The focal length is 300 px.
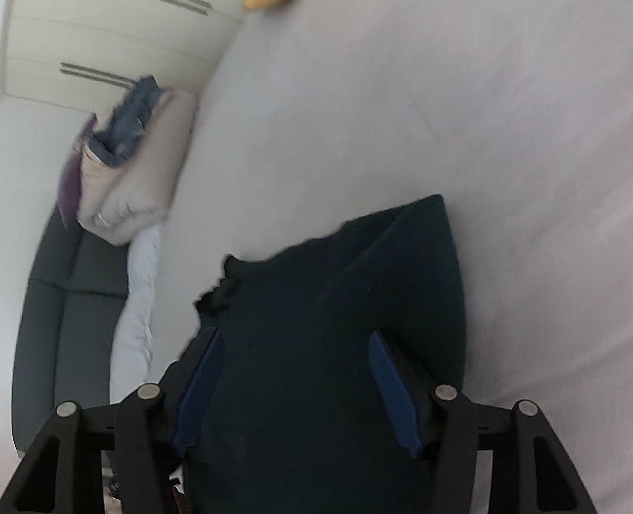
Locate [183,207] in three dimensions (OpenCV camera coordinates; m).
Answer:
(-0.374, -0.139, 0.787)

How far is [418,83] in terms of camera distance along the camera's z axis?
161 millimetres

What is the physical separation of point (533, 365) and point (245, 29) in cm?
114.5

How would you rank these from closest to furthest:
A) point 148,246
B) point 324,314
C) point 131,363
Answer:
point 324,314 → point 131,363 → point 148,246

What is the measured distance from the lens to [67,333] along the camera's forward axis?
3.431ft

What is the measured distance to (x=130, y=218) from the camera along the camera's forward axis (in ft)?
3.63

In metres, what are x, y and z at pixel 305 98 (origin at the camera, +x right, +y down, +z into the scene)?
(-0.010, -0.171, 0.296)

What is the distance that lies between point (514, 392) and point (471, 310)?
0.04 m

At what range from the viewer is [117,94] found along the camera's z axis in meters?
1.75

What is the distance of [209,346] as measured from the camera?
9.5 centimetres

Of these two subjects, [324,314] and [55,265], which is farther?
[55,265]

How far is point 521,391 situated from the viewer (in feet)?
0.27

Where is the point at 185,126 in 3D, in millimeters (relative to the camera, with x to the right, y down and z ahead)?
(-565, -573, 1147)

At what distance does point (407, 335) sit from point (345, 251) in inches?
2.62

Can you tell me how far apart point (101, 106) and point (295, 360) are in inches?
105.81

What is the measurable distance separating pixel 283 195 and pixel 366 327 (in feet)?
0.59

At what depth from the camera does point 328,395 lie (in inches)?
6.15

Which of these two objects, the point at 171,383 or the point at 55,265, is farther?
the point at 55,265

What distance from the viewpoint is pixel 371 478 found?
11.6 cm

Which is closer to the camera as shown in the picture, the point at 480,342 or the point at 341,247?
the point at 480,342

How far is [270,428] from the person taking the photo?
0.19 metres

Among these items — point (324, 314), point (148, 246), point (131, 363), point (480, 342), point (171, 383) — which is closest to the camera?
point (171, 383)

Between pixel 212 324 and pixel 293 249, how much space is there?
17.0cm
